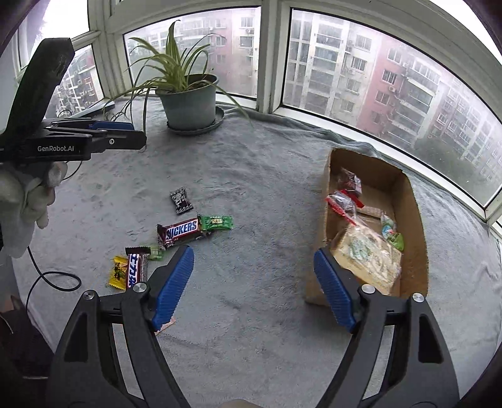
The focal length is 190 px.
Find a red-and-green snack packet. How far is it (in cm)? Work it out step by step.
Position in the image: (210, 222)
Edges: (201, 223), (232, 221)
Size in the image = √((232 − 201)² + (223 − 221)²) = 31 px
Physical size ≈ 4.7 cm
Distance = focal length × physical size / size in the image = 190 × 4.7 / 31 = 28.8 cm
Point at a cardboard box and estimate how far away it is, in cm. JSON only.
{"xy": [387, 190], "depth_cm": 33.2}
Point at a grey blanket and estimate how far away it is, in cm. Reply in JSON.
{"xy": [244, 336], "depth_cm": 18.8}
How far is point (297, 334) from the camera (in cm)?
19.0
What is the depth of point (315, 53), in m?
0.352
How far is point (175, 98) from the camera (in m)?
0.347
